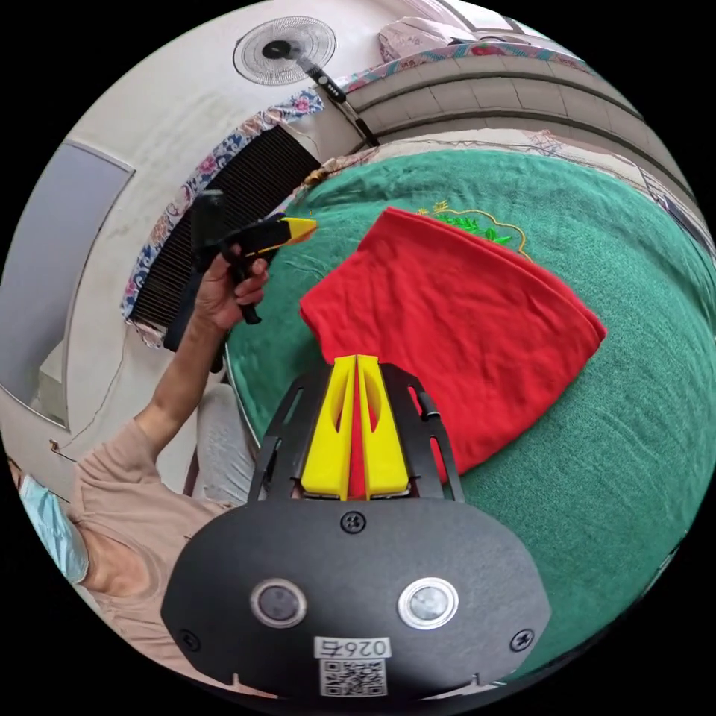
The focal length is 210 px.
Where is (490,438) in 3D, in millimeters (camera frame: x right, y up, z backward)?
(104, -62, -143)

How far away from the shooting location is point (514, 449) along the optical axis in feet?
0.48

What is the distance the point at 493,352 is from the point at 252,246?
271 millimetres

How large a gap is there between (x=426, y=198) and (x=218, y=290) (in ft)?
1.24

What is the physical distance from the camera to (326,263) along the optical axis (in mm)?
397

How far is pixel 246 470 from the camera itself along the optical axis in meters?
0.37

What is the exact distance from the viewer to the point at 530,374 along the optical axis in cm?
13.2

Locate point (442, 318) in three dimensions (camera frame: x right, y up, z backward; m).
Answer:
(0.081, 0.043, -0.195)

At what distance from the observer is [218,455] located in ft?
1.14

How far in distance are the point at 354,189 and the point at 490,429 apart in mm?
628

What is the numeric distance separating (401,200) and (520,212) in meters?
0.24

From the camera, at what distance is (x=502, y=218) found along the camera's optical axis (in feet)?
0.70

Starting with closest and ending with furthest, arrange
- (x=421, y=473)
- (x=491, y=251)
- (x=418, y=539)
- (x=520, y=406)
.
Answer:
(x=418, y=539) → (x=421, y=473) → (x=520, y=406) → (x=491, y=251)

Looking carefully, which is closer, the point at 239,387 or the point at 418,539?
the point at 418,539

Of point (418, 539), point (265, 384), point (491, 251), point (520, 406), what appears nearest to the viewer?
point (418, 539)

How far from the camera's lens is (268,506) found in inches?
1.80

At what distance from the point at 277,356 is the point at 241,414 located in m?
0.15

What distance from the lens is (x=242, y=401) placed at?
1.285ft

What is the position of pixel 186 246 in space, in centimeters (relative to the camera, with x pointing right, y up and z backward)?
(-85.9, 57.0, -73.0)

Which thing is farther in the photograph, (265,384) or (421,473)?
(265,384)

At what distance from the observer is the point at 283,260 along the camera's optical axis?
545mm

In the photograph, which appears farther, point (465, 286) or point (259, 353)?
point (259, 353)

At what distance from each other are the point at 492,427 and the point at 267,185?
4.314ft
